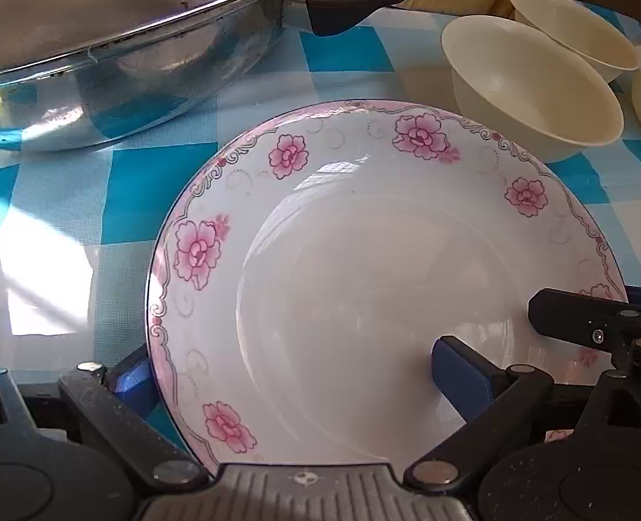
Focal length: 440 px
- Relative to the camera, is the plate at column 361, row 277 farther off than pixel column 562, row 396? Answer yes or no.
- yes
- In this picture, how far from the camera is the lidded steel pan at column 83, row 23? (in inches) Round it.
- 5 in
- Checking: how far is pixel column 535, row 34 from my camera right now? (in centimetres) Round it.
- 24 cm
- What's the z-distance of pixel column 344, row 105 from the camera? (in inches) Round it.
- 7 in
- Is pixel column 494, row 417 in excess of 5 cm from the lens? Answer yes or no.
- yes
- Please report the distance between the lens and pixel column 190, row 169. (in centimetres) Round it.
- 20 cm
